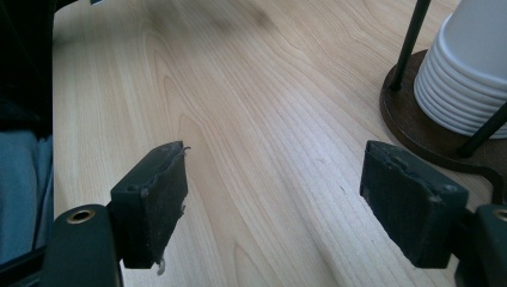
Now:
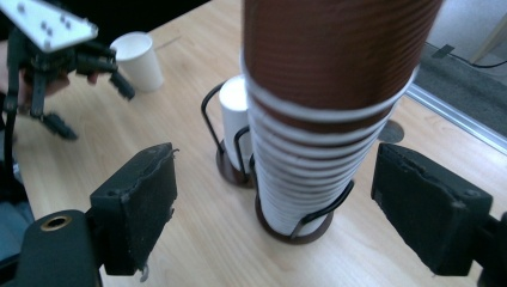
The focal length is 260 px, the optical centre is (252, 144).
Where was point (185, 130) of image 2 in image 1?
[309, 49]
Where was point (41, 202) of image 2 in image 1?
[68, 133]
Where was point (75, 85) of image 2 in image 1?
out of view
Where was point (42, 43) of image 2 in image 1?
out of view
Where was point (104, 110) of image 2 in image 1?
[178, 16]
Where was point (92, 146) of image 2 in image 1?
[153, 62]
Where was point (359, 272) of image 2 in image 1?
out of view
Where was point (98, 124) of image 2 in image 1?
[166, 34]
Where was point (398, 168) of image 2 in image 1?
on the gripper
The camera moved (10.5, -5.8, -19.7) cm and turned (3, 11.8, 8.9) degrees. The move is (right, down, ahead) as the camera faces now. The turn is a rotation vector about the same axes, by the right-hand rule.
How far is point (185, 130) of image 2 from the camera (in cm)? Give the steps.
Same point in image 1: (309, 49)
Lens distortion: small
With the camera's turn undone = (309, 49) rotated by (-3, -11.8, -8.9) degrees = (241, 62)
Disparity in y = 62 − 130 = -68 px
Pixels from centre = 62 − 144 = -82 px
Depth = (focal length × move down − pixels from centre × move ahead) ÷ disparity = (260 × (-5.8) − (-82) × (-19.7)) ÷ (-68) = (-1508 − 1615.4) ÷ (-68) = -3123.4 ÷ (-68) = 45.9 cm
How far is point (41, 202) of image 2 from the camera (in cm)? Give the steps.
Same point in image 1: (68, 133)
Lens distortion: small
With the camera's turn undone = (68, 133) rotated by (-3, -11.8, -8.9) degrees = (-26, 185)
Disparity in x = -26 − 41 = -67 px
Pixels from centre = -26 − 252 = -278 px
Depth = (focal length × move right − pixels from centre × move ahead) ÷ disparity = (260 × 10.5 − (-278) × (-19.7)) ÷ (-67) = (2730 − 5476.6) ÷ (-67) = -2746.6 ÷ (-67) = 41.0 cm
